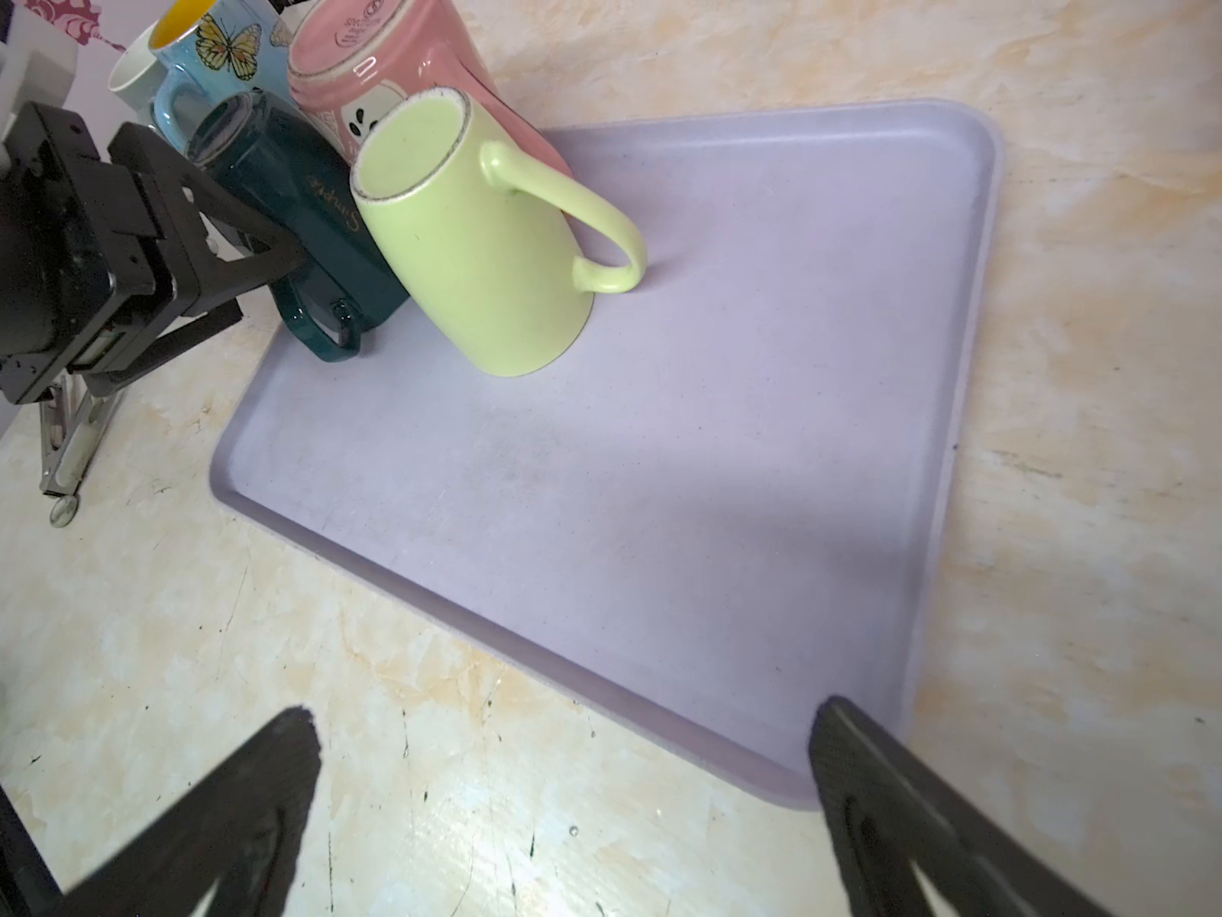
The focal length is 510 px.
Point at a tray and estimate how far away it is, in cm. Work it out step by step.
Location: (662, 513)
Opposite edges: (518, 664), (822, 108)
Span in pixels = sqrt((822 - 518)**2 + (664 - 108)**2) = 634 px
Actual span ~ 28.1 cm
Depth = focal length * actual span / span in pixels = 510 * 28.1 / 634 = 22.6 cm
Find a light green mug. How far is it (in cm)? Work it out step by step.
Location: (458, 202)
Opposite edges: (411, 295), (546, 166)
Span in pixels = sqrt((546 - 411)**2 + (295 - 166)**2) = 187 px
Actual span ~ 7.7 cm
Depth = focal length * actual span / span in pixels = 510 * 7.7 / 187 = 21.0 cm
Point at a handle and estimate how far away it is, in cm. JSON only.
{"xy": [515, 173], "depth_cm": 19.4}
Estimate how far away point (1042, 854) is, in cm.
14.3
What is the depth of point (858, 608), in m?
0.178
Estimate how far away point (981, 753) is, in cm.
15.5
